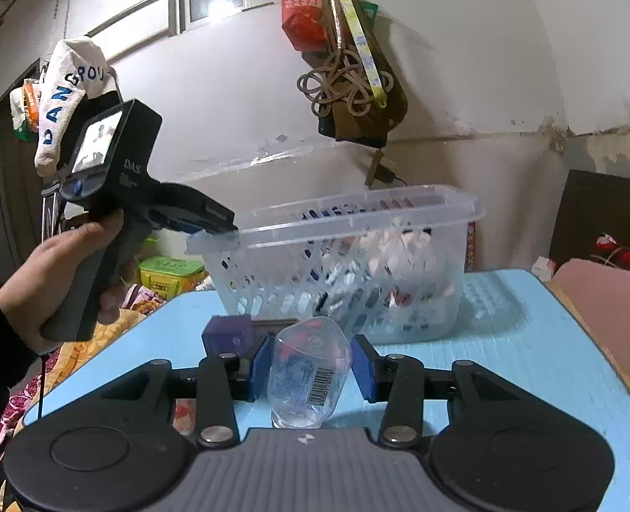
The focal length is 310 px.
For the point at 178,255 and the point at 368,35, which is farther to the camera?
the point at 178,255

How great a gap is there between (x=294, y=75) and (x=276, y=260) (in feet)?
3.329

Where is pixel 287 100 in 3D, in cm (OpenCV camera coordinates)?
(-9.9, -57.7, 105.4)

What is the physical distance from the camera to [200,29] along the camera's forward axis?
994 mm

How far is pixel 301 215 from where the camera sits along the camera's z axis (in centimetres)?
42.5

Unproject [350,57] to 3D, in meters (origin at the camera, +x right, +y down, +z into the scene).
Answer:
(0.106, -0.586, 0.784)

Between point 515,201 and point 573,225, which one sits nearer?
point 573,225

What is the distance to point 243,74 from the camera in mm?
1041

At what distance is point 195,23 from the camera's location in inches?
40.55

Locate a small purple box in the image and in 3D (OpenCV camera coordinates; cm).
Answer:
(229, 334), at (-7.1, 6.4, 24.4)

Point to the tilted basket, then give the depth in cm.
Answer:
(273, 282), 28.1 cm

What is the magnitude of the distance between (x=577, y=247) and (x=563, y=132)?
1.615 feet

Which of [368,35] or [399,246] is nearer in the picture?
[399,246]

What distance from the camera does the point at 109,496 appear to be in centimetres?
3.0

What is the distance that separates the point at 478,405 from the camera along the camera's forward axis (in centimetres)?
6.1

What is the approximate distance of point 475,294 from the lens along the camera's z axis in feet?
1.106

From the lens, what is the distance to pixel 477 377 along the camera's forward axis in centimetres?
7.9

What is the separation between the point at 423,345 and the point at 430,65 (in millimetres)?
1094

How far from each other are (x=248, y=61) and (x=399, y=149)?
67.3cm

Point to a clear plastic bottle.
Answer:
[306,370]
